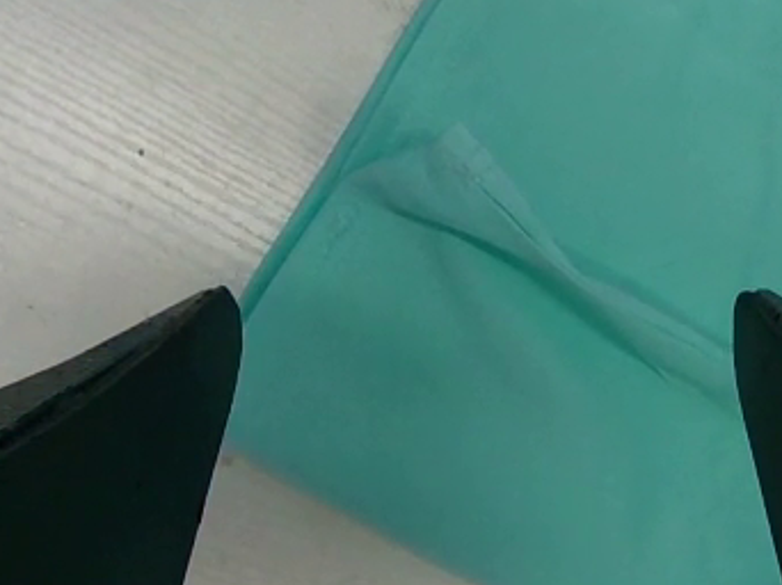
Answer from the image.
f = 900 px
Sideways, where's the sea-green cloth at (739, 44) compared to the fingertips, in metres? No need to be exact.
right: 0.08
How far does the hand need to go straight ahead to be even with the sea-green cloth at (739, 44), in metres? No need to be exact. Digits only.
0.17
